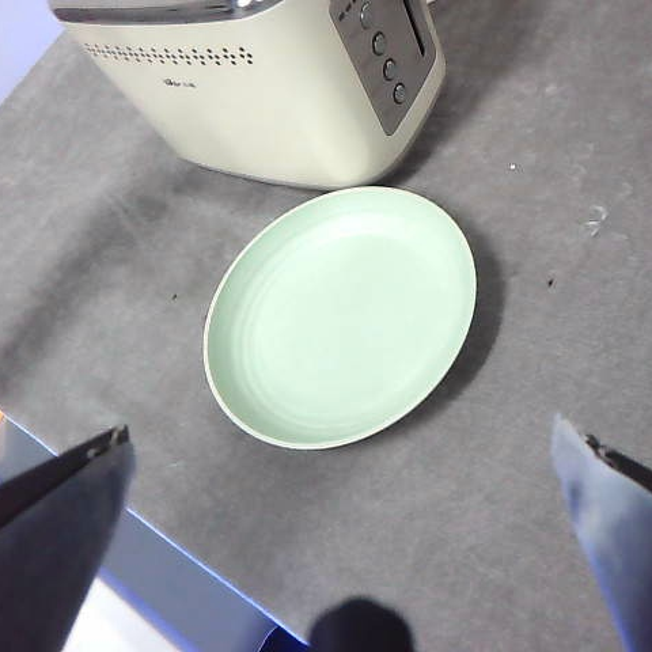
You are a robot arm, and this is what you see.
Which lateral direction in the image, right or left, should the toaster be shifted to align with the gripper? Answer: Right.
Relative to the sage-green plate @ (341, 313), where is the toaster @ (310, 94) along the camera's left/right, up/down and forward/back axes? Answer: 0.019 metres to the left, 0.137 metres up and 0.044 metres back.
